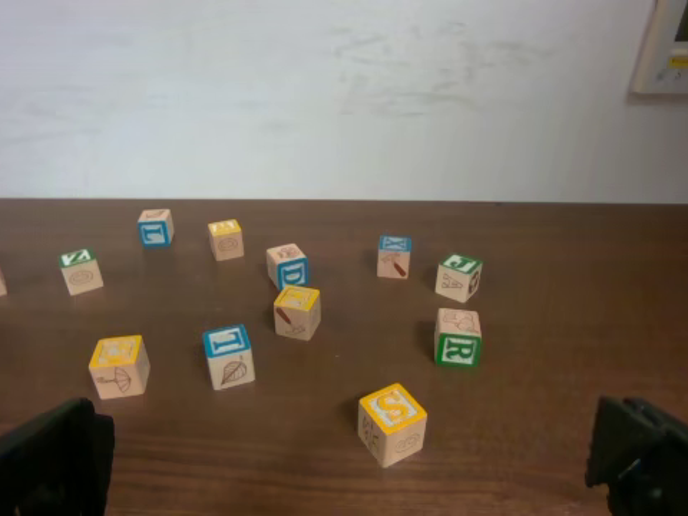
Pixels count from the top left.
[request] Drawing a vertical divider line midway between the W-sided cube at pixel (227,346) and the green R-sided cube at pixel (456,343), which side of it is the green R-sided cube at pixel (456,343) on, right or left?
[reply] right
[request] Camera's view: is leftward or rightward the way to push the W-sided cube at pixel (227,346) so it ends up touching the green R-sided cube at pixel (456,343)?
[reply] rightward
